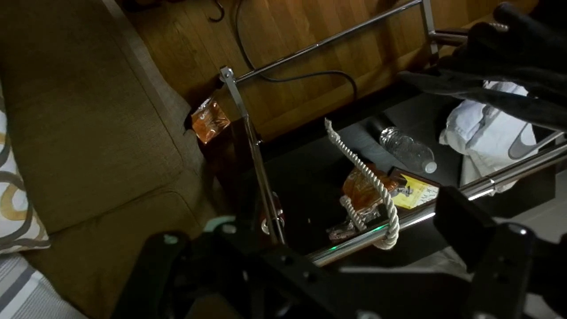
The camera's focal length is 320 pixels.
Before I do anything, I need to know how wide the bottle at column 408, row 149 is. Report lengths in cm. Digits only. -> 5.9
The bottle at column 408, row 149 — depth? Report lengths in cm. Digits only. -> 74.7
